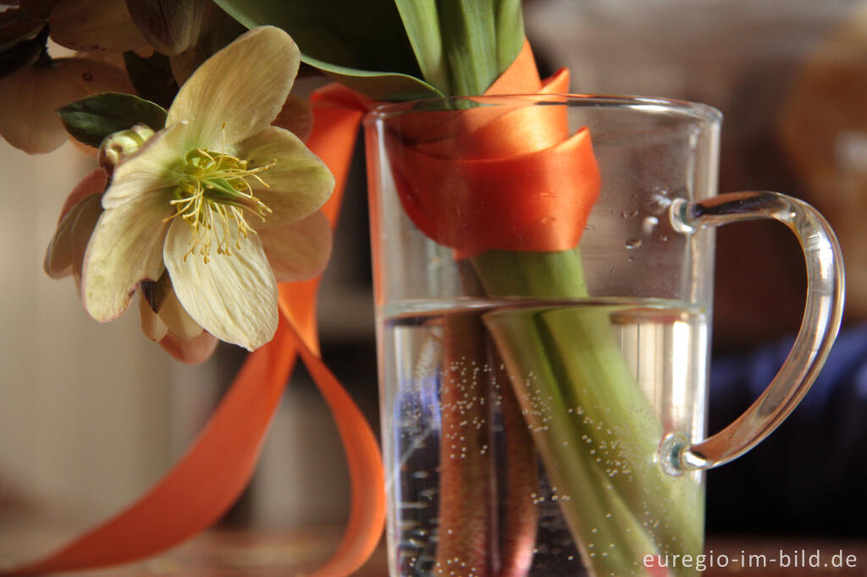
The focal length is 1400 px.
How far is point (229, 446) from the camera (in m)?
0.425
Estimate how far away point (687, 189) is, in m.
0.346
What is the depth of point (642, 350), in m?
0.340
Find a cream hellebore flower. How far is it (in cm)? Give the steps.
Location: (214, 204)
Opposite edges: (159, 338), (284, 32)
Size in the image = √((284 − 159)² + (338 − 32)²) = 331 px
Actual size ≈ 6.8 cm
Depth = focal length × actual size ÷ size in the image = 1400 × 6.8 ÷ 331 = 28.8 cm
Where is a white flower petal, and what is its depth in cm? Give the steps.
Location: (223, 288)
Opposite edges: (168, 232), (273, 334)
Size in the image = √((273 − 168)² + (334 − 232)²) = 146 px
Actual size ≈ 3.0 cm
Depth = focal length × actual size ÷ size in the image = 1400 × 3.0 ÷ 146 = 28.8 cm
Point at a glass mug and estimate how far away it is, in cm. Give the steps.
Location: (562, 331)
Opposite edges: (551, 574), (569, 99)
Size in the image = √((569 − 551)² + (574 − 99)²) = 475 px
Actual size ≈ 11.4 cm
Depth = focal length × actual size ÷ size in the image = 1400 × 11.4 ÷ 475 = 33.6 cm
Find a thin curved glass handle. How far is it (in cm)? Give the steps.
Location: (808, 332)
Opposite edges: (753, 446), (790, 196)
Size in the image = √((790 − 753)² + (446 − 196)²) = 253 px
Actual size ≈ 5.9 cm
Depth = focal length × actual size ÷ size in the image = 1400 × 5.9 ÷ 253 = 32.6 cm
